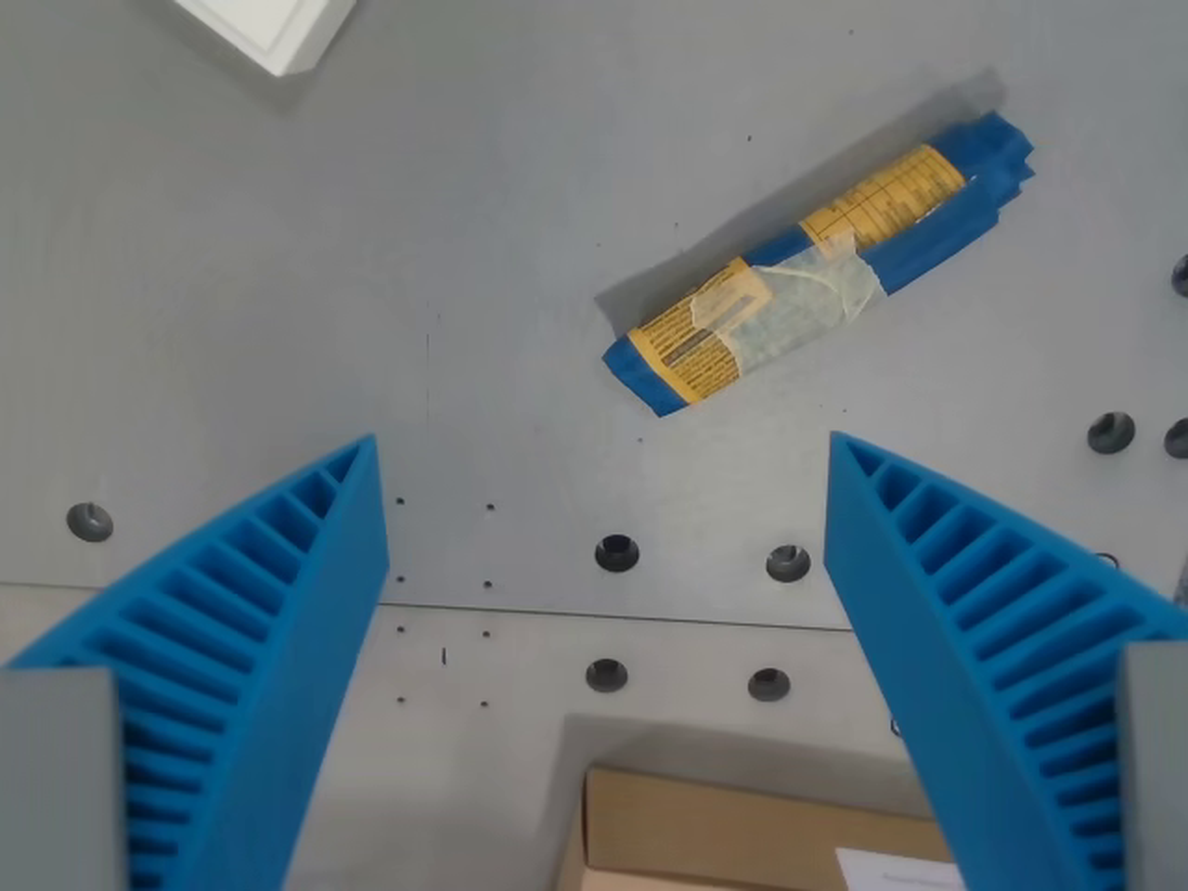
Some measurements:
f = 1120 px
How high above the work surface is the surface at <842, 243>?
Around 2.9 cm
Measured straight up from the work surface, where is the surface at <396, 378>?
Around 0.0 cm
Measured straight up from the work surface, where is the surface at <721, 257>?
Around 0.0 cm
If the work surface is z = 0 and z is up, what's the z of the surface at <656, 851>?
Around 4.6 cm
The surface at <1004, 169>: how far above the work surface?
Around 2.6 cm
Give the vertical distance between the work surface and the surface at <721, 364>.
Around 2.9 cm
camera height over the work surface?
Around 39.8 cm
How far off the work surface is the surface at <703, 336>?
Around 2.9 cm
